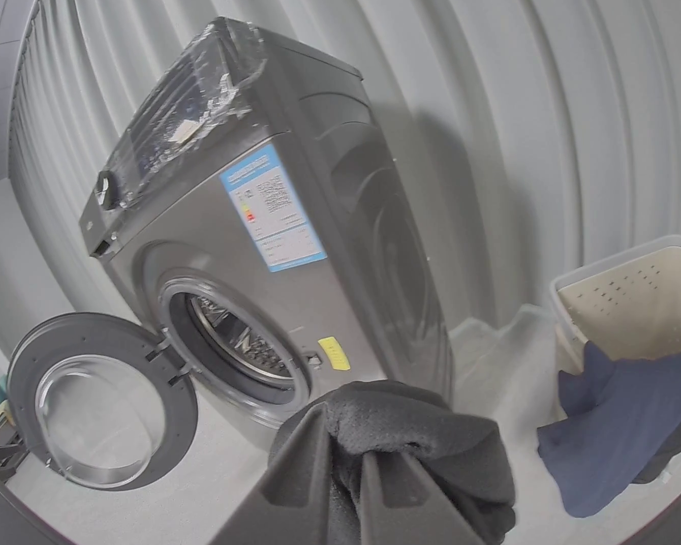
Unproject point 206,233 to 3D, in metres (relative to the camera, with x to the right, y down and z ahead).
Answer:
(-0.151, -0.044, 0.278)

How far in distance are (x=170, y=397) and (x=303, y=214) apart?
0.57 meters

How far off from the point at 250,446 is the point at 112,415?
50.2cm

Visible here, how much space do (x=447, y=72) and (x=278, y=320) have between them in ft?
2.08

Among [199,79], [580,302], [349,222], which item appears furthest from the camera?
[580,302]

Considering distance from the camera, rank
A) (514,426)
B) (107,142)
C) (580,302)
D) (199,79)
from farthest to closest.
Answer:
1. (107,142)
2. (514,426)
3. (580,302)
4. (199,79)

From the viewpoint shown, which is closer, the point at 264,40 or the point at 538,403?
the point at 264,40

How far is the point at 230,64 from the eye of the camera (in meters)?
0.17

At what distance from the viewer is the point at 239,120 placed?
192 millimetres

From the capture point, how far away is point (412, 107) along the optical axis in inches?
24.44

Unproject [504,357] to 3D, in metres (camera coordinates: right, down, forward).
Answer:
(0.503, 0.261, 0.713)

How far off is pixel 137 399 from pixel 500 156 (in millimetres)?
1071

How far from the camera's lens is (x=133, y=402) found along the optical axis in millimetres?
450

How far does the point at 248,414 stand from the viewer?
0.56 meters

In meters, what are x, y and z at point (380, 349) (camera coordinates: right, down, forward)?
(0.046, 0.088, 0.295)

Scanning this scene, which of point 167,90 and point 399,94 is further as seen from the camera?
point 399,94

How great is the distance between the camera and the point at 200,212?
10.37 inches

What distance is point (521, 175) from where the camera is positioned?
614 mm

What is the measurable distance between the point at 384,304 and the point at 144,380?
546 mm

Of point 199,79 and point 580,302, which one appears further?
point 580,302

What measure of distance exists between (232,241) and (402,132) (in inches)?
22.58

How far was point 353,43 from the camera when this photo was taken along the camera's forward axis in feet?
1.76

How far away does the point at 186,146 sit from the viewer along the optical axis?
0.21 m
